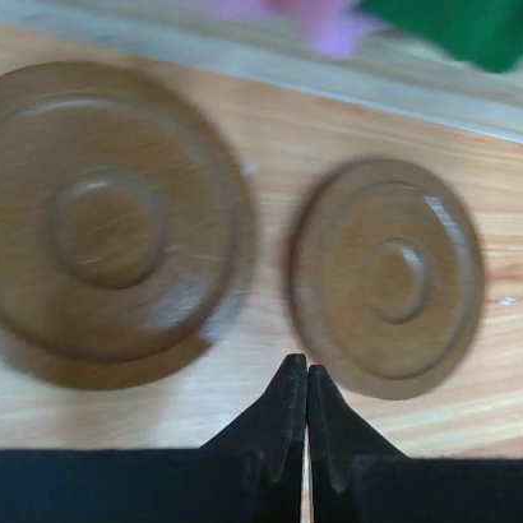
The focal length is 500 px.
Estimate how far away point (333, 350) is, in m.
0.213
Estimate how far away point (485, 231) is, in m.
0.269
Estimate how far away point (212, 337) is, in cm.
18.6
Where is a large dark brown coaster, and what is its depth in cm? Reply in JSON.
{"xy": [84, 207], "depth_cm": 16.5}
